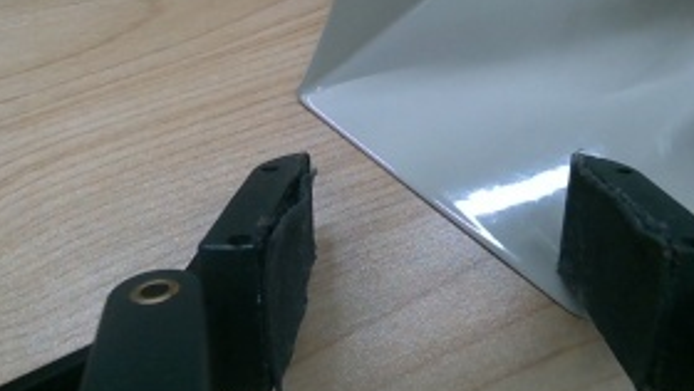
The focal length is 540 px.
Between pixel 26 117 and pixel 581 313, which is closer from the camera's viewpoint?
pixel 581 313

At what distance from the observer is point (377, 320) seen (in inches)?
4.10

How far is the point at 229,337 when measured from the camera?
7.3 centimetres

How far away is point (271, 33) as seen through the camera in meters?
0.139

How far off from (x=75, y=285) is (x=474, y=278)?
0.079 m

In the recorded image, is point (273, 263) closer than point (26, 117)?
Yes

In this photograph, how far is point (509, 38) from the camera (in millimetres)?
135

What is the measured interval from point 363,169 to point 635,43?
0.263 feet

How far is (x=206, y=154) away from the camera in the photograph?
12.3 cm

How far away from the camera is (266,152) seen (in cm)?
12.3

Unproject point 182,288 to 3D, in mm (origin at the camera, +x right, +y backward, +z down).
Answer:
(-20, -69, 11)

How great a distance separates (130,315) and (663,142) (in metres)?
0.115

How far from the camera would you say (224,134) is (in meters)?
0.125

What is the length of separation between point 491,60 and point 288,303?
84mm

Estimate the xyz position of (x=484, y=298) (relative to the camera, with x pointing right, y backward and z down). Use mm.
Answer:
(27, -105, 20)

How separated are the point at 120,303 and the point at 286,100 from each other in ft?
0.240

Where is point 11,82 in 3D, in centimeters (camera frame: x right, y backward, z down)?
(-8.1, -13.5, -2.8)

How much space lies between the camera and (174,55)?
0.137 meters

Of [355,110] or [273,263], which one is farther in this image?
[355,110]

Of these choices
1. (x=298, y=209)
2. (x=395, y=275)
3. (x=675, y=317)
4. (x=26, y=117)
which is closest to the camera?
(x=675, y=317)

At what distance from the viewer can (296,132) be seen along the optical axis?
0.125 metres

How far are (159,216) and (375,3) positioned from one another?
0.072m

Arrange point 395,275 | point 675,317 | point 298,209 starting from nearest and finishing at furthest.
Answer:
point 675,317
point 298,209
point 395,275
